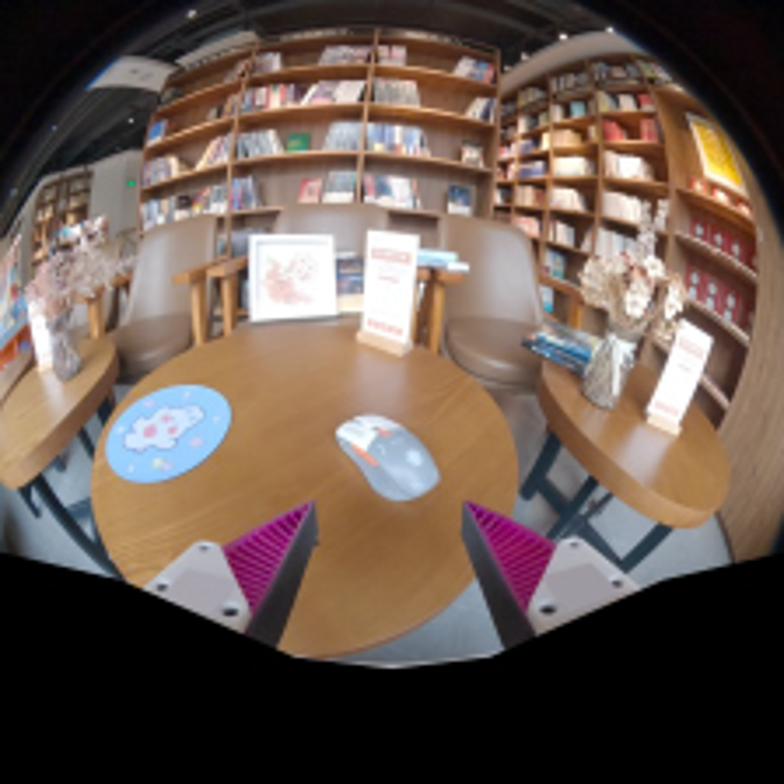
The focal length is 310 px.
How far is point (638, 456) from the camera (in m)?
0.36
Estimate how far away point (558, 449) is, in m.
0.78
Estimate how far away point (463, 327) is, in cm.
101.4
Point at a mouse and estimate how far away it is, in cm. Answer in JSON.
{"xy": [393, 460], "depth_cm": 29.4}
